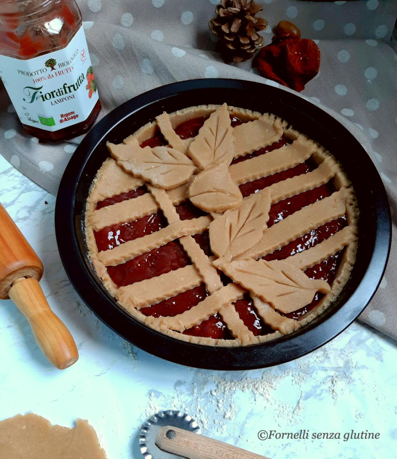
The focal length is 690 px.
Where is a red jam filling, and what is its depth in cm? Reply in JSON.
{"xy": [181, 258], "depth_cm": 56.0}
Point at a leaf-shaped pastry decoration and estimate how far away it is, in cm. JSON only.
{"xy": [276, 283], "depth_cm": 53.7}
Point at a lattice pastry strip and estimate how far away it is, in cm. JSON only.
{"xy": [153, 240], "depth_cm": 56.0}
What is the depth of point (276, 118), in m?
0.613
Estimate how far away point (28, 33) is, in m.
0.540
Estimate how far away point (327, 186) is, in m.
0.595
